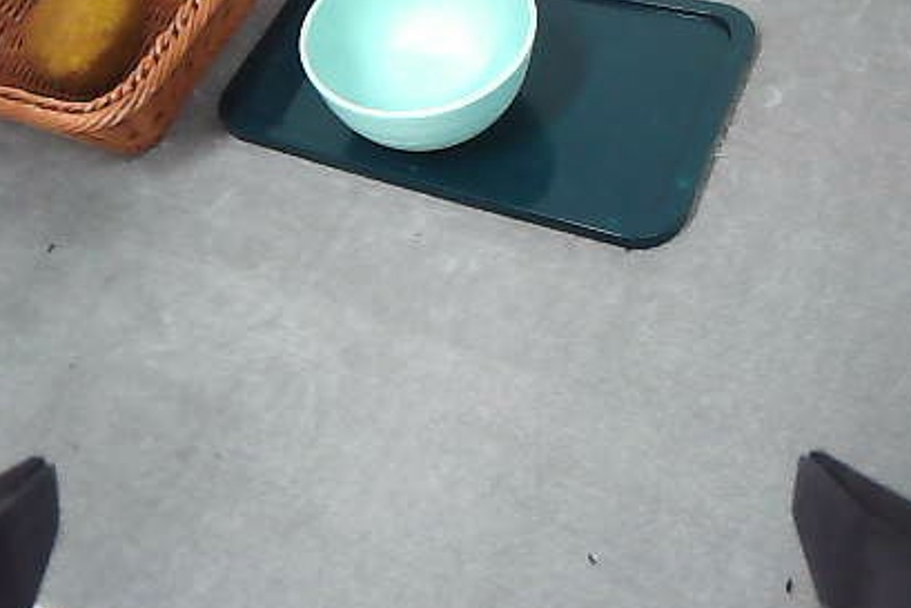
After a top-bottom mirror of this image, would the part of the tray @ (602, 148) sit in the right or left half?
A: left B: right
B

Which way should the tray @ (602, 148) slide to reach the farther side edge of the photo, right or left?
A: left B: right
A

